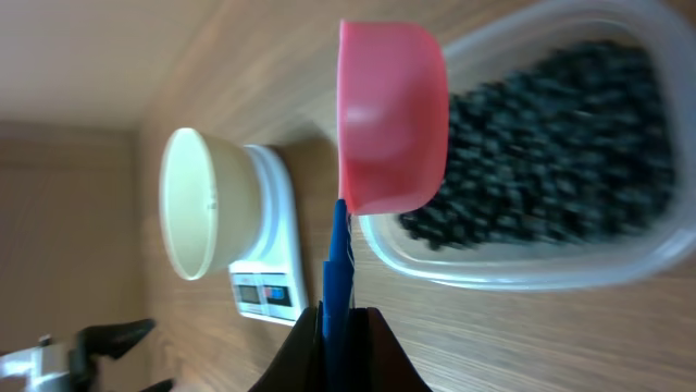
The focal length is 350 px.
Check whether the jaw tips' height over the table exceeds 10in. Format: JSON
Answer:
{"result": false}
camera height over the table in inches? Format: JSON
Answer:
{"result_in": 9.1}
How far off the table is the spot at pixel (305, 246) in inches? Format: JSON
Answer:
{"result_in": 0.0}
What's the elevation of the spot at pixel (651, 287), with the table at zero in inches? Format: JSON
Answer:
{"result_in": 0.0}
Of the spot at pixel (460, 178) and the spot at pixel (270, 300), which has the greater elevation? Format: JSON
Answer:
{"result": "spot at pixel (460, 178)"}
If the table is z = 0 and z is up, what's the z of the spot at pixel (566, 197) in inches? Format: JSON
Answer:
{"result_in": 2.0}
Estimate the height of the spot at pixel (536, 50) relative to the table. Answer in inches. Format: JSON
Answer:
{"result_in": 2.1}
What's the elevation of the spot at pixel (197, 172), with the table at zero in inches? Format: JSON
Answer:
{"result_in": 2.8}
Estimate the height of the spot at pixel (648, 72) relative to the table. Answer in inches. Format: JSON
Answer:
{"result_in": 2.2}
